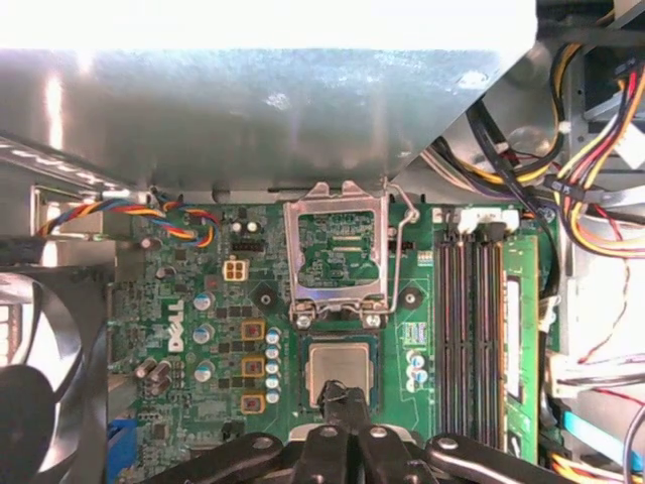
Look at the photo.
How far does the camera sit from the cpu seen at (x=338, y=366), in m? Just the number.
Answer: 0.203
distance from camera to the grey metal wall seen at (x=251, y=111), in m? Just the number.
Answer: 0.102
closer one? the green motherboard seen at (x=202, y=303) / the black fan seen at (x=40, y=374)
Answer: black fan
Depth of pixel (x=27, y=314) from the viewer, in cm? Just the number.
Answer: 15.2
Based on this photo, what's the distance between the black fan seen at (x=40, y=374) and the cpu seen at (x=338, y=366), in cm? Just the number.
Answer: 12.7
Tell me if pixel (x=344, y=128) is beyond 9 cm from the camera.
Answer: Yep.
